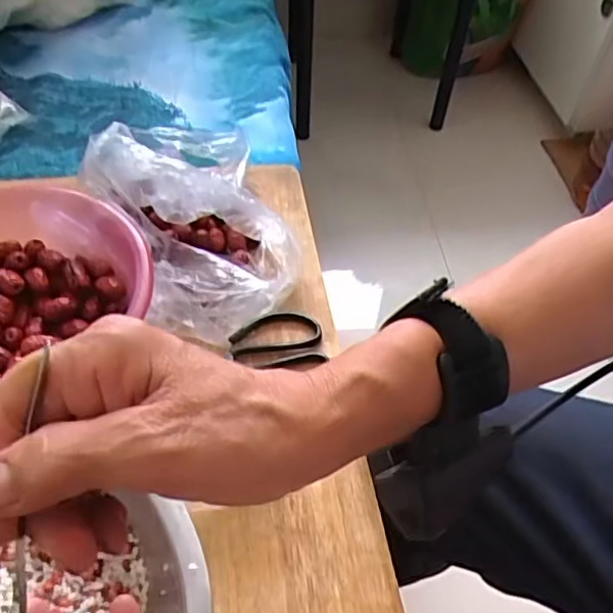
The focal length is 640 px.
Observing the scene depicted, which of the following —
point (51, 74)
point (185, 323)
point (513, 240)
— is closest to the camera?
point (185, 323)

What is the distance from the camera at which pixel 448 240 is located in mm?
1662

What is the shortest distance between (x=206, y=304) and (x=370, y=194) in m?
0.963

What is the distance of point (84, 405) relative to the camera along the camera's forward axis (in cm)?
21.2

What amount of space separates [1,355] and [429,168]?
48.33 inches

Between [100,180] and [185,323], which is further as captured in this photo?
[100,180]

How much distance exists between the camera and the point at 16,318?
55.0 cm

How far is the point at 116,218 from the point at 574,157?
3.762ft

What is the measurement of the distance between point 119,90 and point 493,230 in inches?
45.56

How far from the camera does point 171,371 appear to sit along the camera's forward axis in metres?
0.214

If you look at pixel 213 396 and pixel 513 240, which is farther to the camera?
pixel 513 240

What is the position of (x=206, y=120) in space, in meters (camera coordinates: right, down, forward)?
(-0.130, -0.244, 0.837)

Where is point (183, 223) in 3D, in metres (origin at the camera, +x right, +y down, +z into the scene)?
(-0.117, -0.079, 0.609)

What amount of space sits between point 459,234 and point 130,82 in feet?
3.368

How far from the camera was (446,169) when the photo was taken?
1.581 metres

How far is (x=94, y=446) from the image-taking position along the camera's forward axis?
0.198m

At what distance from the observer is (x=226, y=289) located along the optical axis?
55.3cm

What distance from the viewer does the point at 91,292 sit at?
0.561 meters

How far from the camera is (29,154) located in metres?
0.767

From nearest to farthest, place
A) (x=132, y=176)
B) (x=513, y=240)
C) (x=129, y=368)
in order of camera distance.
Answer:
(x=129, y=368) < (x=132, y=176) < (x=513, y=240)

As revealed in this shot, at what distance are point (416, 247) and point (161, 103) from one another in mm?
920

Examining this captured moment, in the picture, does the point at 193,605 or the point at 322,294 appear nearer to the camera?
the point at 193,605

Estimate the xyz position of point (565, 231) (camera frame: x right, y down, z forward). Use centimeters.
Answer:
(12.6, -3.7, 31.2)
